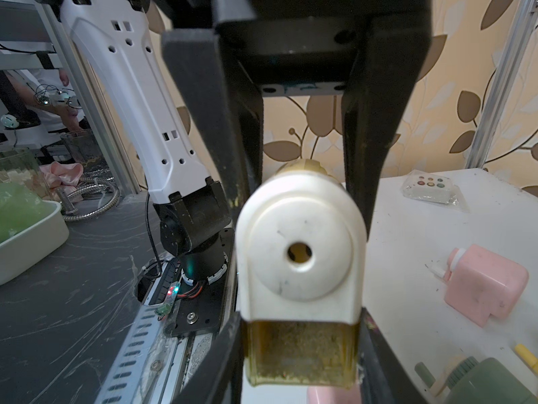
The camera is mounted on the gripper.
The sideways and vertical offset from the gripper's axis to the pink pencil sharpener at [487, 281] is 222 mm right and 116 mm down.
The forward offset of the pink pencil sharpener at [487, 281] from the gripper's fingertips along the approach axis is 141 mm.
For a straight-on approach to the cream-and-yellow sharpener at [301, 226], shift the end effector 1 mm left and 46 mm up.
